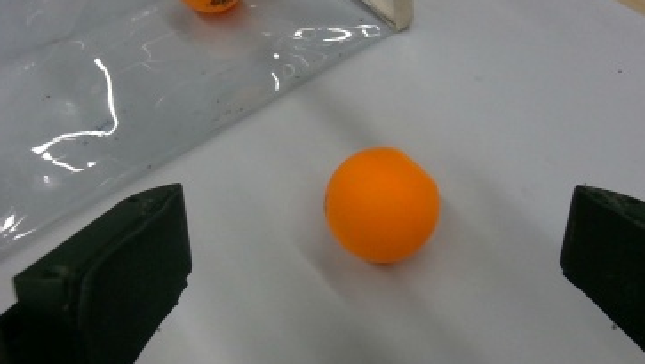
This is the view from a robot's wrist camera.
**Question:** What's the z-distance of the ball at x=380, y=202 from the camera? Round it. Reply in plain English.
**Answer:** That's 5 inches.

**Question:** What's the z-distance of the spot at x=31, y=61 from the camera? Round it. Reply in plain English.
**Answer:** That's 8 inches.

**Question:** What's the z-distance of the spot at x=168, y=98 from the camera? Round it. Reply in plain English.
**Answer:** That's 7 inches.

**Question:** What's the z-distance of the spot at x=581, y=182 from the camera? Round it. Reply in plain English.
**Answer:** That's 6 inches.

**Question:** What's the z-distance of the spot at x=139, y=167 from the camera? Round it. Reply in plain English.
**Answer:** That's 7 inches.

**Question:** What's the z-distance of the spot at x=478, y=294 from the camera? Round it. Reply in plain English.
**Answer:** That's 5 inches.

